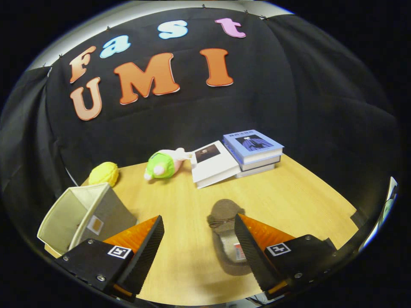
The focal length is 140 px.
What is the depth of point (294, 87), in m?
0.66
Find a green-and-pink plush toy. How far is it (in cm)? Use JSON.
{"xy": [162, 164], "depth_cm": 50.6}
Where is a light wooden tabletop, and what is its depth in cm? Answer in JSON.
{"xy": [186, 205], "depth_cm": 41.1}
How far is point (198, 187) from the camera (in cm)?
48.5
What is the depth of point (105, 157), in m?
0.84
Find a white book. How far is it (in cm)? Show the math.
Position in the image: (216, 164)
Edge pixels: (192, 172), (231, 155)
Apparent size = sqrt((231 - 192)**2 + (172 - 155)**2) = 43 px
Real size ~ 16.3 cm
Distance = focal length * real size / apparent size = 140 * 16.3 / 43 = 53.1 cm
